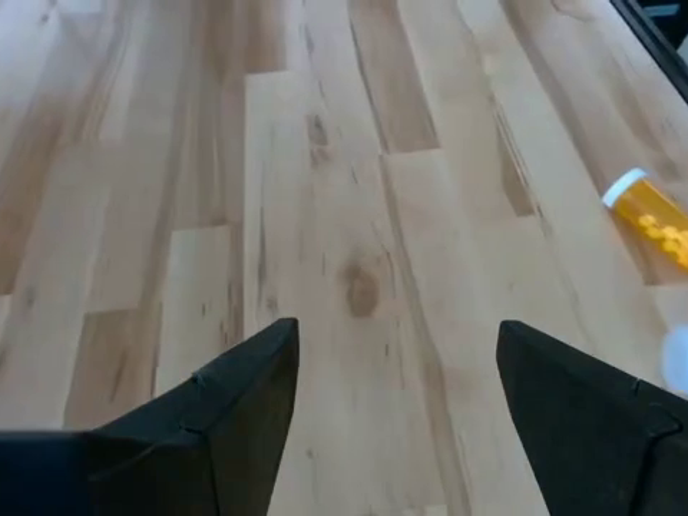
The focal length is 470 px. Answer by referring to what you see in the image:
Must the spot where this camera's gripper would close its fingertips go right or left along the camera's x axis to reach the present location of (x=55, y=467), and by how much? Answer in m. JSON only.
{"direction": "left", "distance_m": 0.037}

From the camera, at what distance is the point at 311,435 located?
8.54 inches

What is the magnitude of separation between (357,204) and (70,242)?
17.5 centimetres

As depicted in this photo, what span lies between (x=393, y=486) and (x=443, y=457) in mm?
26

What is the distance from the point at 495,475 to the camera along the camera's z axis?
0.665 feet

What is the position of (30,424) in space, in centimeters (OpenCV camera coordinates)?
(-15.1, 8.1, 22.8)

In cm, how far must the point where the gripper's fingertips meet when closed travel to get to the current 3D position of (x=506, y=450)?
13.4

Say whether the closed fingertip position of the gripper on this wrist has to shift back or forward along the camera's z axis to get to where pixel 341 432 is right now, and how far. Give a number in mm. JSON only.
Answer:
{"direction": "forward", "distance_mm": 108}

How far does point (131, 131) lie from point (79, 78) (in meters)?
0.09

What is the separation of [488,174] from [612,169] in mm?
81

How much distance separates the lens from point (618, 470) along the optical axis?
64 millimetres

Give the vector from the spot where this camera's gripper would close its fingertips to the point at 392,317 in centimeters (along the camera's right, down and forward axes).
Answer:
(1.0, 1.2, 13.7)

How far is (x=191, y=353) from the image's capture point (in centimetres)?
24.3

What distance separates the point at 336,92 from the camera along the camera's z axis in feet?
1.13

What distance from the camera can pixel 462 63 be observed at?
0.36 metres

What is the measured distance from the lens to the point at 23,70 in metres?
0.38

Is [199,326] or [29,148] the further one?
[29,148]

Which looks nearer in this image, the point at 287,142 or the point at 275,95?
the point at 287,142

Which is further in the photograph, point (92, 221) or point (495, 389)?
point (92, 221)

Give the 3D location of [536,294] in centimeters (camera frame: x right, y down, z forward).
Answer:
(10.5, 2.0, 24.7)

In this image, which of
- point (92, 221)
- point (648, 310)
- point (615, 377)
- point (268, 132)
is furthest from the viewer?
point (268, 132)

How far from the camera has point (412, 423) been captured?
217 mm

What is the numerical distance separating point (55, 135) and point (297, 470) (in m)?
0.29

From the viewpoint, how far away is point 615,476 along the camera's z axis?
0.212 feet

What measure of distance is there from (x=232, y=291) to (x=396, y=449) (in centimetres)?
12.1

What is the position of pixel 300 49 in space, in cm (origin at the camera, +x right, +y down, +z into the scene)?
(-3.5, -16.8, 37.6)

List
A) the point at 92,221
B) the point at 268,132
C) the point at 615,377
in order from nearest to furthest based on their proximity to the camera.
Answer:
the point at 615,377 < the point at 92,221 < the point at 268,132
